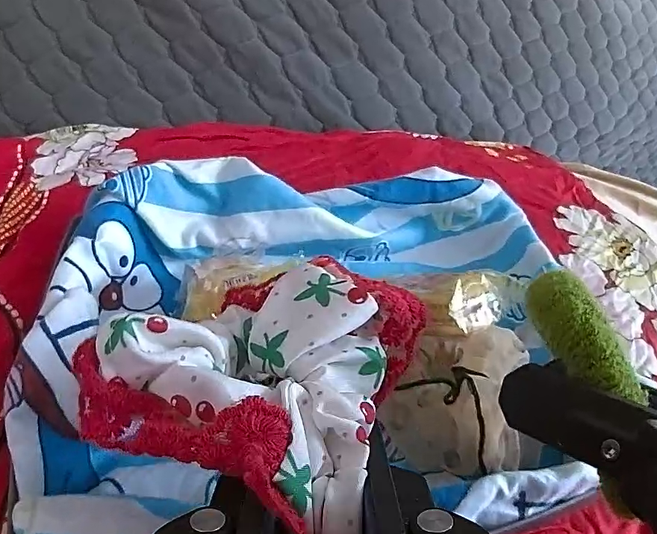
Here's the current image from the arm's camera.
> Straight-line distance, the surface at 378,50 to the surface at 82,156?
It comes to 37.9 centimetres.
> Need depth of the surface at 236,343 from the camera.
It's 12.4 centimetres away.
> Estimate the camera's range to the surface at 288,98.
53.8 centimetres or so.
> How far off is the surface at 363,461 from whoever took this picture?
The camera is 9.4 centimetres from the surface at 363,461.
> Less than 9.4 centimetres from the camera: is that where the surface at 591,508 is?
No.
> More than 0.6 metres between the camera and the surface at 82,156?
No.
